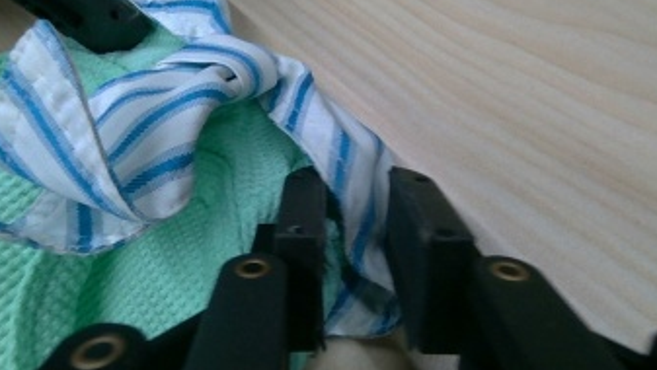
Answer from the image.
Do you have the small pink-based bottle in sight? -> no
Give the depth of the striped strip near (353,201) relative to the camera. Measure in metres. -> 0.089
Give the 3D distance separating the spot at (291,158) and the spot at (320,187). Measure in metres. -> 0.020
